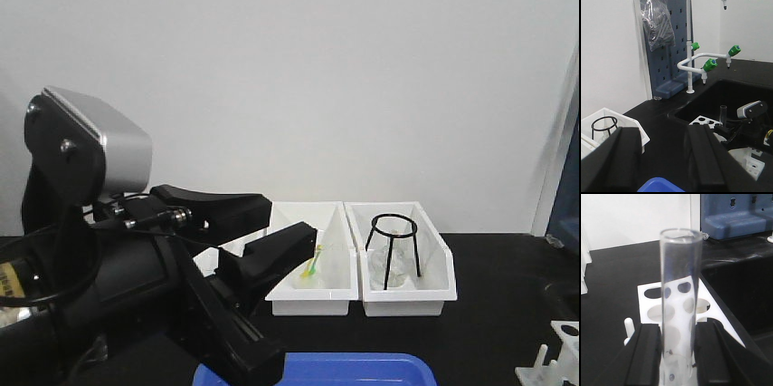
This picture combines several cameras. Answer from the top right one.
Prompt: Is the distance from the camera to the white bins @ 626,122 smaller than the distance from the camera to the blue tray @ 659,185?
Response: No.

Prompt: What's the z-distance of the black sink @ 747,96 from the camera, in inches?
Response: Roughly 44.5 in.

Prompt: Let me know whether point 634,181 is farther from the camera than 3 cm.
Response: Yes.

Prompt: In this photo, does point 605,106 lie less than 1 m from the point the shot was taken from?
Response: Yes.

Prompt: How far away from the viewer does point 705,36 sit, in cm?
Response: Roughly 138.7 cm.

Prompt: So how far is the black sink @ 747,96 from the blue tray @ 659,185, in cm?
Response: Roughly 77.2 cm.

